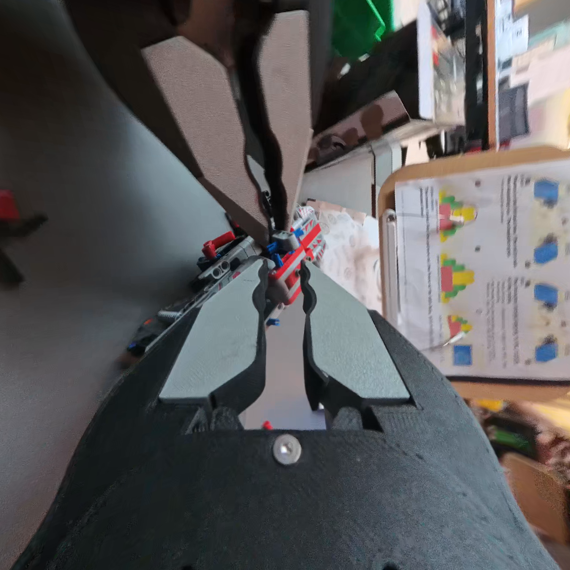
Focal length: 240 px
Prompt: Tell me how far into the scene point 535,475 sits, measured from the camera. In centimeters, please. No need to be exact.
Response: 125 cm from the camera.

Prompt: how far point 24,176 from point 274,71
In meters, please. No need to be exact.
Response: Straight line: 0.15 m.

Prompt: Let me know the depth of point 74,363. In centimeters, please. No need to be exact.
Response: Roughly 15 cm from the viewpoint.

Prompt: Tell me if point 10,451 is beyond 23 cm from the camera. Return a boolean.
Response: False

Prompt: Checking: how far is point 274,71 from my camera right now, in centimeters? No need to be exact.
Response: It's 10 cm away.

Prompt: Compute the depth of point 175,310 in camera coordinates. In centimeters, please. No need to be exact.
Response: Point 175,310 sits about 15 cm away.

